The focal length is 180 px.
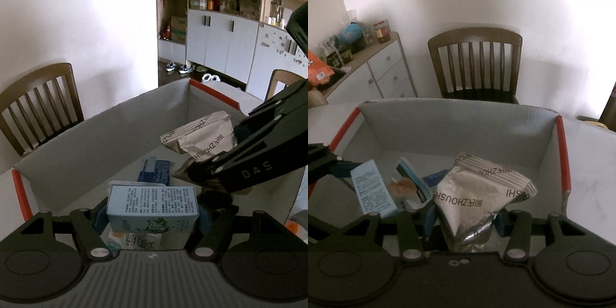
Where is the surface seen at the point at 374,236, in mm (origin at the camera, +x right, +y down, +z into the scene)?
(-38, 35, 64)

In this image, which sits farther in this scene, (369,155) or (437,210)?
(369,155)

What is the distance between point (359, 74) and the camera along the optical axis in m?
0.634

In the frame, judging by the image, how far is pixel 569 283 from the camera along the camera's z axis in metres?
0.034

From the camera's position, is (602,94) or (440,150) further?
(602,94)

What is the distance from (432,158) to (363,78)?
0.667 m

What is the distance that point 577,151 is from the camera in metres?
0.262

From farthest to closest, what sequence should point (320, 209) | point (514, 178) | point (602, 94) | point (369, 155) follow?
point (602, 94), point (369, 155), point (320, 209), point (514, 178)

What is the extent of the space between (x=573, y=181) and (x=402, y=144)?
0.927 feet

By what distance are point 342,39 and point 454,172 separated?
1129 millimetres

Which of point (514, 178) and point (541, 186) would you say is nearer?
point (514, 178)

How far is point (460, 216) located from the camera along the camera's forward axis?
4.62 inches

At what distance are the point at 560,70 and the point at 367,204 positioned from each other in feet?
3.349

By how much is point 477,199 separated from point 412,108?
0.493ft

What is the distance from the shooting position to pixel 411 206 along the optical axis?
0.681 ft

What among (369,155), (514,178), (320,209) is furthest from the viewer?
(369,155)

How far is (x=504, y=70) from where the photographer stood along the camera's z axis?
84.7 cm

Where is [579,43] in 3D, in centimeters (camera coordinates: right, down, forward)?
(58.1, -56.8, 60.7)

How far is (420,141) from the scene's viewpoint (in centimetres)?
26.8

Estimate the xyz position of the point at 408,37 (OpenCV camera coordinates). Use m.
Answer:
(-0.312, -0.683, 0.830)

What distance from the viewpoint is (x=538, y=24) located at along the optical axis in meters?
0.617

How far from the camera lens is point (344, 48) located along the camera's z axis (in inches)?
28.26

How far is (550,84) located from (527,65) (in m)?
0.174
